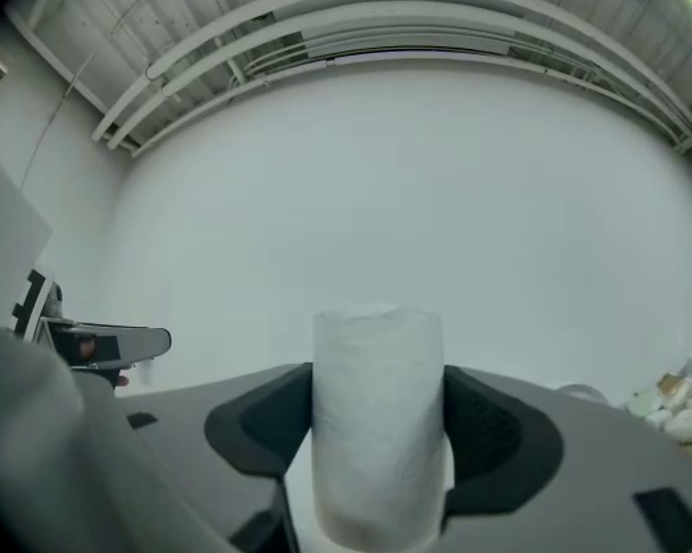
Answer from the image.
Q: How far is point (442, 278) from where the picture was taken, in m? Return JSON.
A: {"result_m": 0.548}
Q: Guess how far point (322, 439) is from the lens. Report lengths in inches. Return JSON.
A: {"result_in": 3.1}
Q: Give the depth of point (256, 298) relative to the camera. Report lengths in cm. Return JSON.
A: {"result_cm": 68.4}
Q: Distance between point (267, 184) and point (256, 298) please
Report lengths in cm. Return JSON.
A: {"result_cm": 46.5}
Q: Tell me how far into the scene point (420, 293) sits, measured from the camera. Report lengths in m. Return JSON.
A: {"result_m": 0.554}
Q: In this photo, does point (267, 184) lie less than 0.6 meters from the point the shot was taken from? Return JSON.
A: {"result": false}
